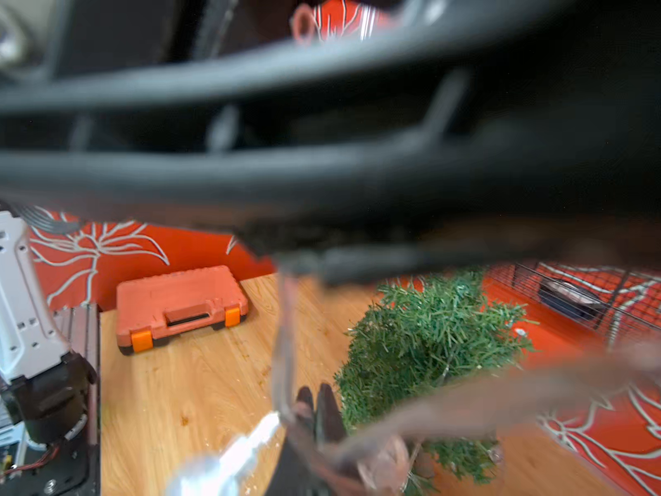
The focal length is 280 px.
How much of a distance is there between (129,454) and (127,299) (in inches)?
12.12

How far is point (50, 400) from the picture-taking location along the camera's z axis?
0.350 meters

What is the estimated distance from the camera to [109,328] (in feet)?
1.963

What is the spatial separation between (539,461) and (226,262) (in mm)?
830

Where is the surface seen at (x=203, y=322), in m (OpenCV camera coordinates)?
(-0.290, 0.158, 0.620)

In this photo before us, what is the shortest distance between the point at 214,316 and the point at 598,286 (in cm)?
75.7

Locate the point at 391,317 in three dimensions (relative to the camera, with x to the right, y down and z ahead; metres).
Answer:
(0.068, 0.073, 0.321)

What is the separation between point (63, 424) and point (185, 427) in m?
0.165

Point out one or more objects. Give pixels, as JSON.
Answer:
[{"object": "thin clear strand", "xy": [284, 335]}]

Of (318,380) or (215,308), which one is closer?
(318,380)

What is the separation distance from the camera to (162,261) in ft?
2.377

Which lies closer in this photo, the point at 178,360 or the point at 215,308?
the point at 178,360

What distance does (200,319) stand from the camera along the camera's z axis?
0.621 metres

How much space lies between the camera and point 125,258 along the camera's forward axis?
2.177 feet

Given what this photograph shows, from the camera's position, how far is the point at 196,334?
24.71 inches

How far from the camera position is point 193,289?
2.211 ft

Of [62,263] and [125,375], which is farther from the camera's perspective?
[62,263]

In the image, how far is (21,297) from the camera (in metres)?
0.310
